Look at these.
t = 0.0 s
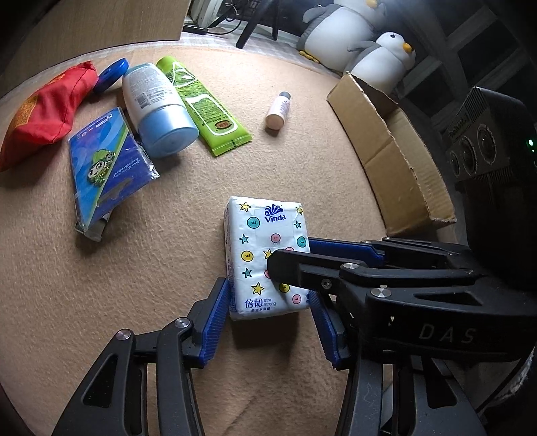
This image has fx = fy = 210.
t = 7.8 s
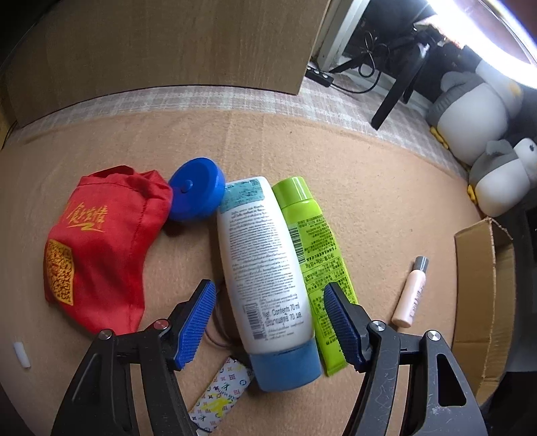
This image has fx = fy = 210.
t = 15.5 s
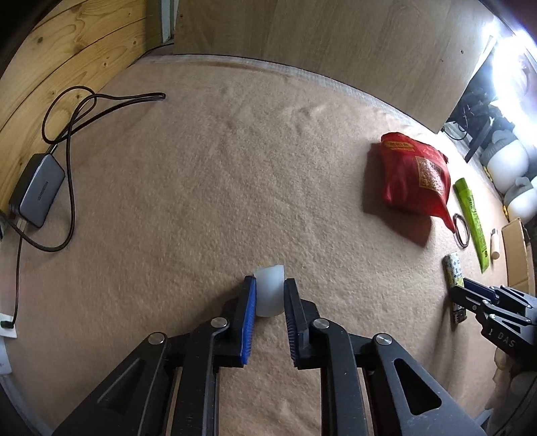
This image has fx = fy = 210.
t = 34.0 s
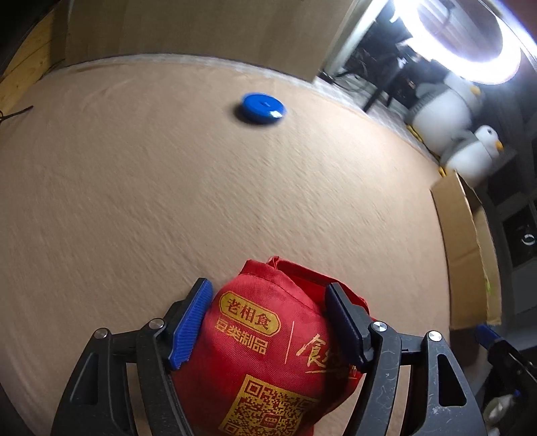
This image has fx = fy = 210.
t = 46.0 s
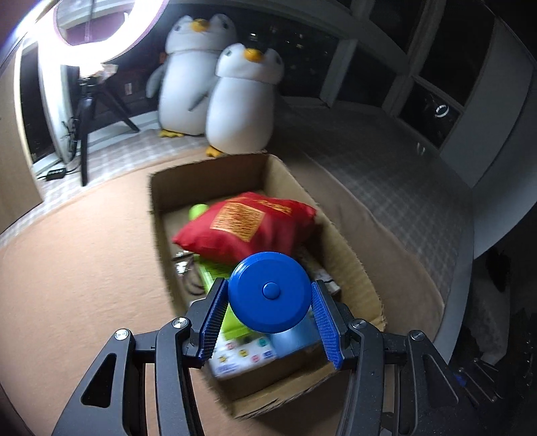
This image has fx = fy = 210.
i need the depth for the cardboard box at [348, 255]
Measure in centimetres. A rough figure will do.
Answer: 20 centimeters
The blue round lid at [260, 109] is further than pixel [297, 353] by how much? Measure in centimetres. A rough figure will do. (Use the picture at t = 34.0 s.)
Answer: 11 centimeters
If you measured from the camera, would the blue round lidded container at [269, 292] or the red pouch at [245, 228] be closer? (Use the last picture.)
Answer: the blue round lidded container
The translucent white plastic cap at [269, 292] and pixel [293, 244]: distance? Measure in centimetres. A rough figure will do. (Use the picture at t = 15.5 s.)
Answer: 4 centimeters
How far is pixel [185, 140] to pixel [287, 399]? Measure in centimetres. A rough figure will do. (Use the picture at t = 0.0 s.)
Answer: 21 centimeters
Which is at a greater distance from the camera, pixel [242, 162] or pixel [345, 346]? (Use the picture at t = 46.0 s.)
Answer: pixel [242, 162]
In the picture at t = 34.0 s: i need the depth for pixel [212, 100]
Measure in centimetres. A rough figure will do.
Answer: 19 centimeters
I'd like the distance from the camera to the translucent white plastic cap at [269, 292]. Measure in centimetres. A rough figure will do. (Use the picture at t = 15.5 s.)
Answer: 12 centimeters
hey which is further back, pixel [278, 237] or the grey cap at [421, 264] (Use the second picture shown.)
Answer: the grey cap at [421, 264]
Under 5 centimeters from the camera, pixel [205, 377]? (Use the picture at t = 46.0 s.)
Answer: no
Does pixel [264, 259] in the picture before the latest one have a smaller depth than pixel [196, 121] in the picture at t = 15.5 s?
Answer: yes
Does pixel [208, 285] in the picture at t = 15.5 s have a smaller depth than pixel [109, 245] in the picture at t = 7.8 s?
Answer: no
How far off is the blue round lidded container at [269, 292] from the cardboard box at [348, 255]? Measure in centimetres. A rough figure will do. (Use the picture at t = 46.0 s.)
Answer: 13 centimeters
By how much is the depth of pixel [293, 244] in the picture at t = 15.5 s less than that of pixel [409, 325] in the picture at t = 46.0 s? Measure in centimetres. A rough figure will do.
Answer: 8 centimeters
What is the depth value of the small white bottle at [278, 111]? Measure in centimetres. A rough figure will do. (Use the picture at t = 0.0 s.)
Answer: 19 centimeters
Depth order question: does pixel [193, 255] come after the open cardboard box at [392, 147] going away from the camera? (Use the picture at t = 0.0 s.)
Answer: no
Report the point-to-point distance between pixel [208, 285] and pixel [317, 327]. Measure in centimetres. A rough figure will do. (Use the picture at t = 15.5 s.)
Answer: 8 centimeters
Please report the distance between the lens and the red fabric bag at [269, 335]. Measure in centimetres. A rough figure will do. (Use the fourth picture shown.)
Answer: 8 centimeters
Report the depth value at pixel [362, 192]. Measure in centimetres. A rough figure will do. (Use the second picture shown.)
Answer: 19 centimeters
